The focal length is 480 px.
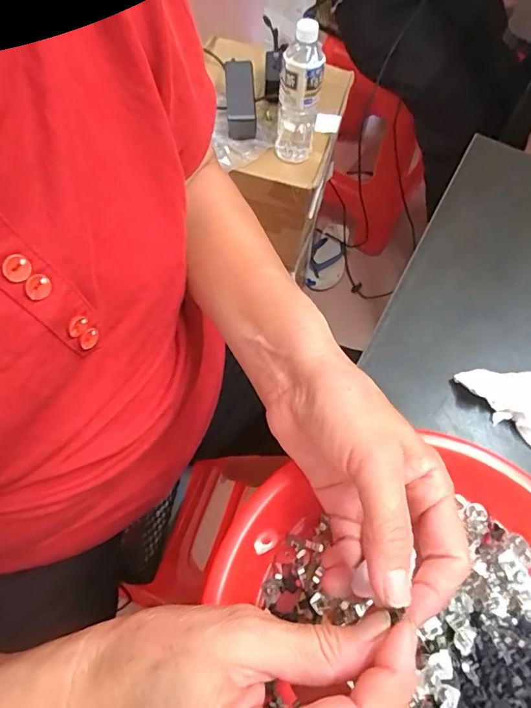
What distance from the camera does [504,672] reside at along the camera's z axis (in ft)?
0.834

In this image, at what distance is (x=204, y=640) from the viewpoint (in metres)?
0.175

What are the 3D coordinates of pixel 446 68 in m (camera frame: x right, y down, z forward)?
(0.335, -0.528, 0.879)

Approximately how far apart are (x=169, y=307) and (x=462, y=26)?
929mm

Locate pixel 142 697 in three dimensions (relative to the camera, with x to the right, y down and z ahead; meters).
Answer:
(-0.043, 0.120, 0.166)

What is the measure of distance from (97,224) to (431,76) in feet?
2.833

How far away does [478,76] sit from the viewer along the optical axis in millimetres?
870

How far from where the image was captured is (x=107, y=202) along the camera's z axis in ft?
0.809

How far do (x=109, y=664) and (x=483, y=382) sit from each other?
10.93 inches

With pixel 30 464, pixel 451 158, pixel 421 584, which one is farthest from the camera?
pixel 451 158

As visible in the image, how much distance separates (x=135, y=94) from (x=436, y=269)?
0.257 m

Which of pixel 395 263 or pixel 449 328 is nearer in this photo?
pixel 449 328

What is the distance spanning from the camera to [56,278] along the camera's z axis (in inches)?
9.36

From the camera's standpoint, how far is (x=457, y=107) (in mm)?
846

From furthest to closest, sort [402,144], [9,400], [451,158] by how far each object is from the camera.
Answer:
[402,144]
[451,158]
[9,400]

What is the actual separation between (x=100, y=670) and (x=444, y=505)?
0.527 ft

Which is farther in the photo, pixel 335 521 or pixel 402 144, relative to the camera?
pixel 402 144

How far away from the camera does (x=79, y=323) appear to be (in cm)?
25.9

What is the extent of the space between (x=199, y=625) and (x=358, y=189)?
3.879 feet

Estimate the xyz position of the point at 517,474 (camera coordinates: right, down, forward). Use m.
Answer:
(0.155, 0.074, 0.293)

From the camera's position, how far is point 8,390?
245mm

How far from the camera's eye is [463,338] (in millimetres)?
355

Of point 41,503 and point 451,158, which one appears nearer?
point 41,503
